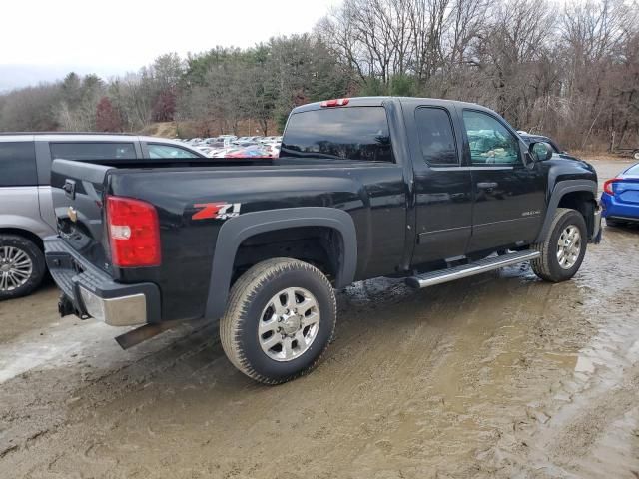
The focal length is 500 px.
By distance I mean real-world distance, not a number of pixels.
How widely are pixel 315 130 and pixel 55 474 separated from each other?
343 cm

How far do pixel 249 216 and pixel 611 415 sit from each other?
2611mm

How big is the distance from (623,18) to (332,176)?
54479 millimetres

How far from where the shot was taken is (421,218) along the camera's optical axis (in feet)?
13.4

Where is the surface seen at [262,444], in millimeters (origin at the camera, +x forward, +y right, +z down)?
(2869, -332, 1187)

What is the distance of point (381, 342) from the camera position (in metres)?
4.27

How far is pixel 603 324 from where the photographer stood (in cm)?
458

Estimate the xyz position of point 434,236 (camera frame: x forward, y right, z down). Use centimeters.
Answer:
(422, 98, -3)

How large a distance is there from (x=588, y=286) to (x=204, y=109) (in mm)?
78821

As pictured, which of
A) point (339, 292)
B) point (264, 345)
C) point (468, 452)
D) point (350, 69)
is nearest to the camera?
point (468, 452)

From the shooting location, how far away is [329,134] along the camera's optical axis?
4.61 metres

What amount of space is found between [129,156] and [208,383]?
12.2 feet

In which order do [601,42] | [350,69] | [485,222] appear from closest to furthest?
1. [485,222]
2. [601,42]
3. [350,69]

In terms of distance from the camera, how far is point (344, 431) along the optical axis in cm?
298

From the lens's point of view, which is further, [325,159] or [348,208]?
[325,159]

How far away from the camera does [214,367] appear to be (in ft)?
12.6

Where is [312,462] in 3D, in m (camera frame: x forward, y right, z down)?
(2.70, -0.04, 1.21)

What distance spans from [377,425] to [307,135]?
287cm

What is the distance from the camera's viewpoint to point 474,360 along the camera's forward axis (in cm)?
388

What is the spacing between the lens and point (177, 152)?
6.70m

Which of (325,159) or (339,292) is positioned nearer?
(325,159)

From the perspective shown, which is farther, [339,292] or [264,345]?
[339,292]

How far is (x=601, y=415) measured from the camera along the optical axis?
3117 millimetres
